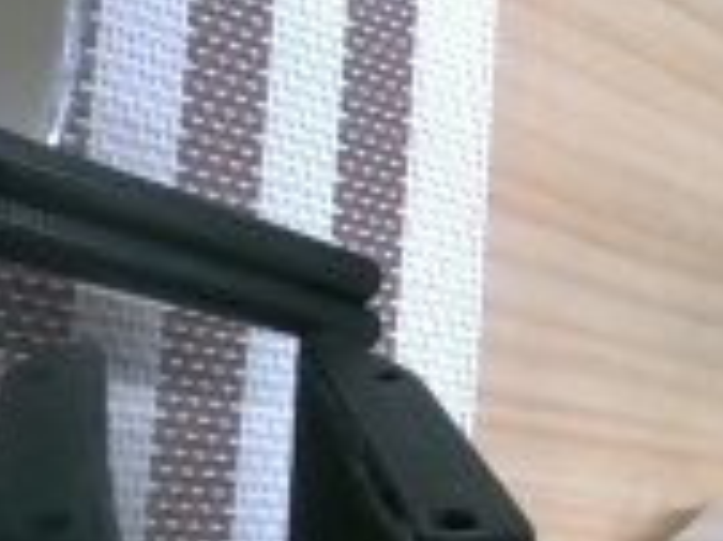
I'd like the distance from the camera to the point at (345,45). 145 mm
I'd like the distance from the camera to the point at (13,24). 98 mm
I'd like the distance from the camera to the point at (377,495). 80 mm
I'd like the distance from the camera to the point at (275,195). 135 mm
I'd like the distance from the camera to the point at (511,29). 167 mm
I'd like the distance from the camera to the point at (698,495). 188 mm
